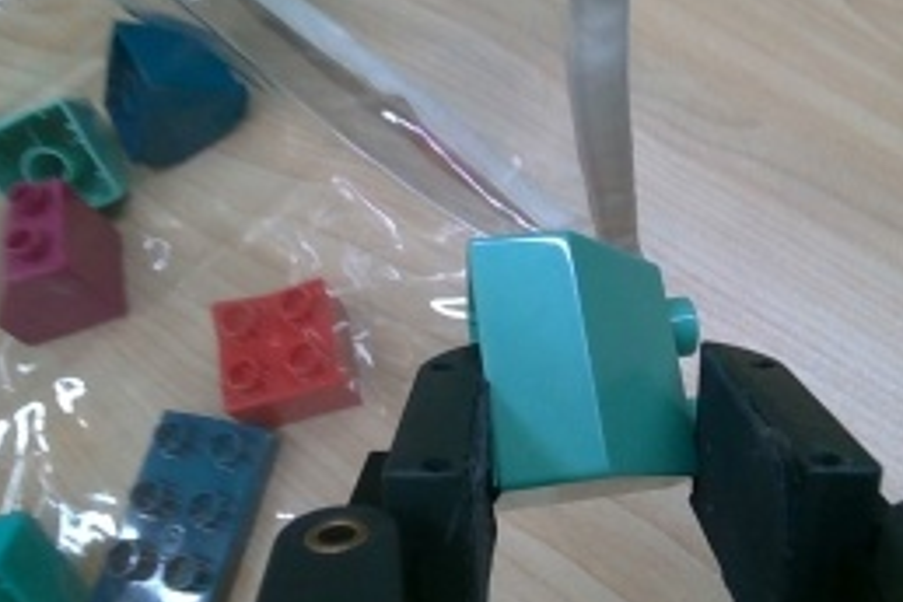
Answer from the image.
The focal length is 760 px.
(1) Estimate how far the dark blue plate at <187, 509> lies from the magenta brick at <61, 253> in the physical scene. (Unit: mm)
Solution: 79 millimetres
(2) For a two-finger grasp, how wide is the red brick at <281, 351>? (Unit: mm)
Solution: 38 millimetres
(3) What's the distance to the magenta brick at <61, 253> from the camera position? (Unit: mm)
Solution: 204 millimetres
(4) Which one's nearer, the dark blue plate or the teal brick at <579, 365>?
Solution: the teal brick
(5) In the actual world, the bag at <320, 89> is how far from the red brick at <281, 351>? (Unit: mm)
Solution: 105 millimetres
